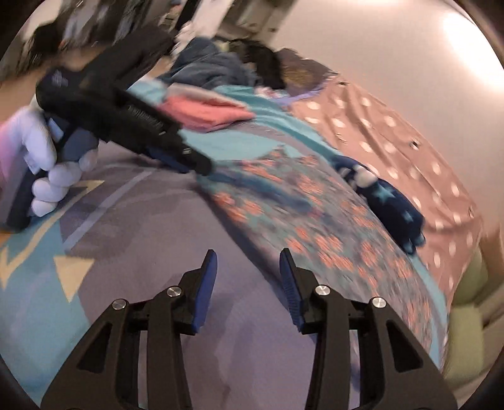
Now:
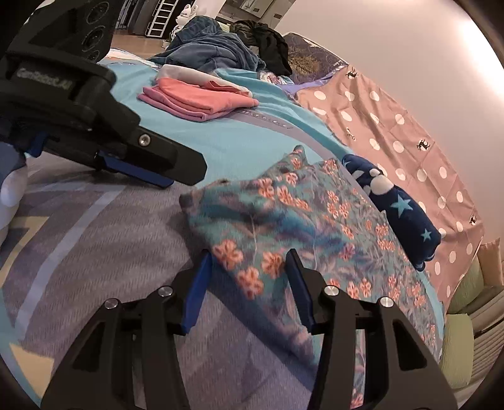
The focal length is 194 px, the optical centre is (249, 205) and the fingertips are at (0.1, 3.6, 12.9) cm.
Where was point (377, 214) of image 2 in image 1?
[354, 198]
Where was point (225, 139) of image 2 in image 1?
[224, 143]
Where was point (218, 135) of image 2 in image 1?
[219, 140]
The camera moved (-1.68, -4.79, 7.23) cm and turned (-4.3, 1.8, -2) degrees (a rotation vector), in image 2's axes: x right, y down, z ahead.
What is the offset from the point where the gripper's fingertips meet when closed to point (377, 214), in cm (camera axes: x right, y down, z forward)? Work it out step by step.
Match in image 1: (354, 198)
Lens distortion: too large to triangulate
Depth by eye: about 26.6 cm
Right of the camera: about 20.8 cm
Down from the camera: about 1.6 cm
From the fingertips = (right, down, depth) - fingertips = (20.8, 1.6, 26.6) - (0.1, 3.6, 12.9) = (20.7, -2.0, 13.7) cm
Would closing now pinch that exact spot? no
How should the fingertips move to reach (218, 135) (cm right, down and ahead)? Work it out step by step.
Match in image 1: (219, 140)
Lens distortion: too large to triangulate
Depth by eye: about 23.1 cm
Right of the camera: about -3.9 cm
Down from the camera: about -8.7 cm
From the fingertips = (right, down, depth) - fingertips = (-3.9, -8.7, 23.1) - (0.1, 3.6, 12.9) = (-4.0, -12.3, 10.2) cm
Would closing now pinch that exact spot? no
